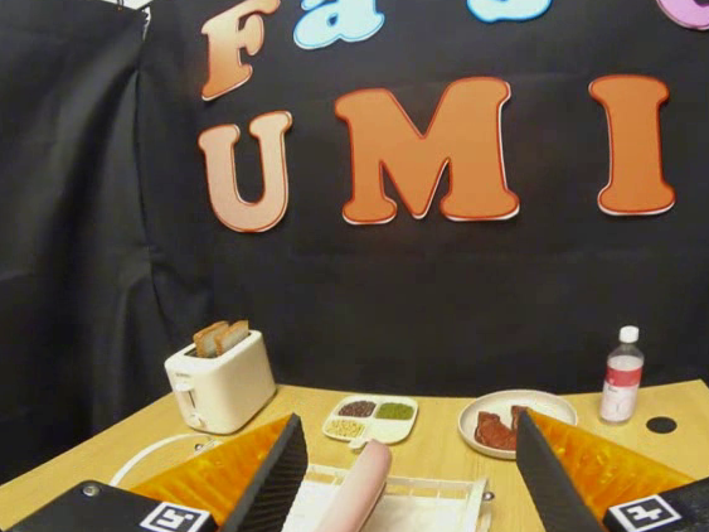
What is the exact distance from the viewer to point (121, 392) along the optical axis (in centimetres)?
91.0

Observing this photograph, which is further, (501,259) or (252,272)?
(252,272)

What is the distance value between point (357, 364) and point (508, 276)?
39.2 cm

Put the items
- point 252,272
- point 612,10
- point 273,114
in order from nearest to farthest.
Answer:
point 612,10, point 273,114, point 252,272

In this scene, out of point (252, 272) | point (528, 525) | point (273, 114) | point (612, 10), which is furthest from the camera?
point (252, 272)

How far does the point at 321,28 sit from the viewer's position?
30.63 inches

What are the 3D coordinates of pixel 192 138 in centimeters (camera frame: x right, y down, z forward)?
(-42.7, -36.7, 96.0)

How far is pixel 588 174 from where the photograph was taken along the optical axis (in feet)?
2.058

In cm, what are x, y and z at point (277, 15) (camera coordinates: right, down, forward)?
(-21.0, -68.4, 81.4)

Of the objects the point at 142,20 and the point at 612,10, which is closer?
the point at 612,10

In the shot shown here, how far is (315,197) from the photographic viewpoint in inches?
33.36

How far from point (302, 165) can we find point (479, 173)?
14.50 inches

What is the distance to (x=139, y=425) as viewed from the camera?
65.3 centimetres

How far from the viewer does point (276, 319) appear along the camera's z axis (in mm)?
946

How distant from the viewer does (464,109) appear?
694 millimetres

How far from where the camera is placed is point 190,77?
0.937 m

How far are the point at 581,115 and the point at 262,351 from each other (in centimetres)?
77.4

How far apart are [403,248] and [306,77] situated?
478 mm

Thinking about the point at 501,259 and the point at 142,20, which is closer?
the point at 501,259

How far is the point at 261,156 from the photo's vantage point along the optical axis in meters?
0.885

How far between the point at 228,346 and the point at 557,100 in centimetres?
77.0

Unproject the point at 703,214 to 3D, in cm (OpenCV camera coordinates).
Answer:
(62.7, -10.1, 54.7)

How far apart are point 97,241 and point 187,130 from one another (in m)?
0.399
